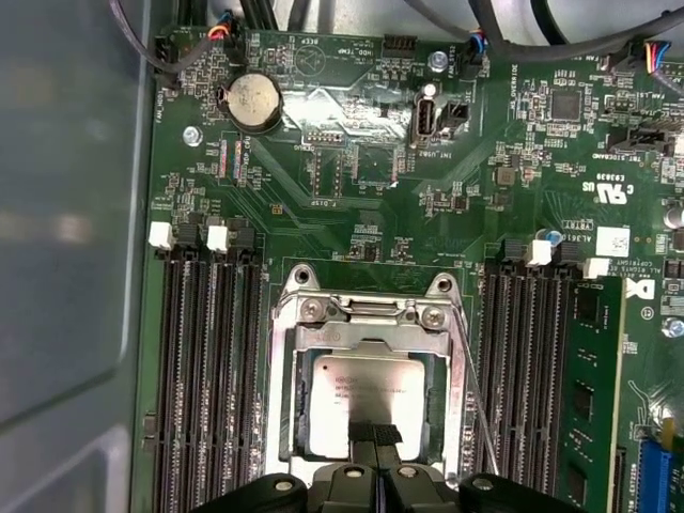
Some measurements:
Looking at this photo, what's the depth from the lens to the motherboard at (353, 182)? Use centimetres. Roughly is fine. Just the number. 17
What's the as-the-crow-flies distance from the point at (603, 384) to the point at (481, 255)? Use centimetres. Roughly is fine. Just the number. 6
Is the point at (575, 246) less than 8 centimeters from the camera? No
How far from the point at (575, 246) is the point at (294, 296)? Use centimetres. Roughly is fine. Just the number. 10
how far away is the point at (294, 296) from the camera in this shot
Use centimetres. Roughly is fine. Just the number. 16
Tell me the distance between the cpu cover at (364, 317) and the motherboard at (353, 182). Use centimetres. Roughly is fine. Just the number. 5
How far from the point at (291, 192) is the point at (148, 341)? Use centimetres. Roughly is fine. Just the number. 8
